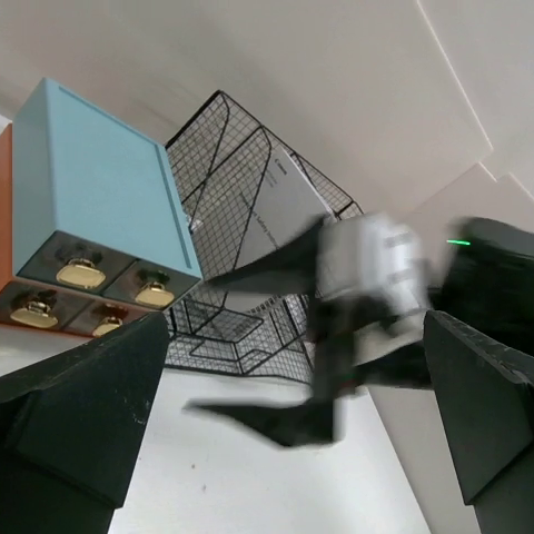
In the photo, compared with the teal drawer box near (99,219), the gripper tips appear lower.
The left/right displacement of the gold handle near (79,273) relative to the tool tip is 198 millimetres to the left.
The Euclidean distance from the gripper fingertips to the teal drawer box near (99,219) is 323 millimetres.
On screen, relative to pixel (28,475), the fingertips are higher.
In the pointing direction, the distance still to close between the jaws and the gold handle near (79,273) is 162 millimetres.
